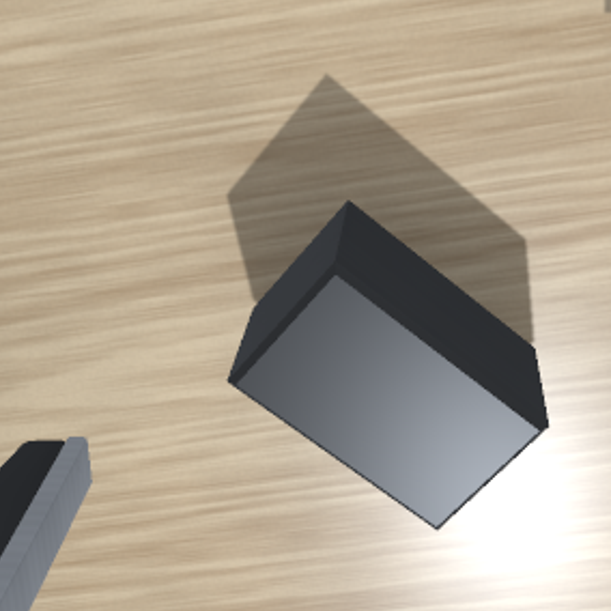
Prompt: Tell me the distance from the camera to the block at column 392, row 368. Round it. Answer in a sentence.
Response: I'd say 0.15 m.

Prompt: Tell me which of the spot at pixel column 293, row 300 and the spot at pixel column 67, row 302 sits nearer to the lens. Answer in a sentence.
Response: The spot at pixel column 293, row 300 is nearer the lens.

Prompt: I'd like the distance from the camera to the spot at pixel column 375, row 332. Round it. Tell me briefly.
Response: Roughly 0.15 m from the viewpoint.

Prompt: how far apart the block at column 392, row 368 and the spot at pixel column 592, row 134
Round it. Tell me briefly.
Response: 0.05 m or so.

